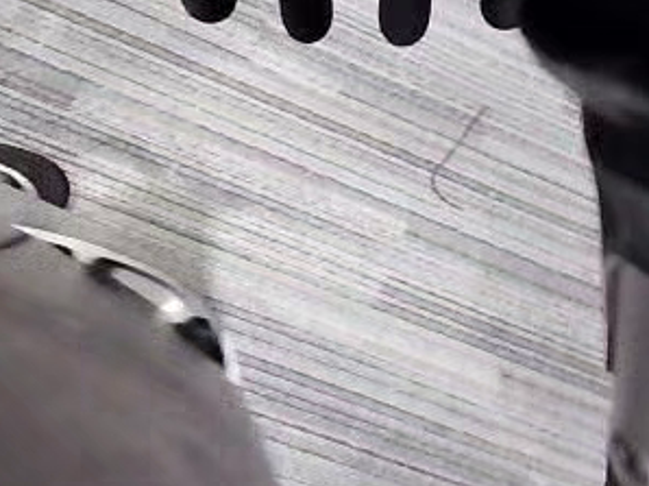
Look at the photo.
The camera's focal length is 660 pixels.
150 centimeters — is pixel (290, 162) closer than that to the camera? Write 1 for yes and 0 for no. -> 1
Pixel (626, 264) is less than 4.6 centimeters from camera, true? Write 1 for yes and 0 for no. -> 0
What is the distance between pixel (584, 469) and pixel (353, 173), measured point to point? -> 33.8 centimeters.
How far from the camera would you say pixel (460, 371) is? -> 59.2 centimeters.
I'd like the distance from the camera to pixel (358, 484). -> 57.3 centimeters.
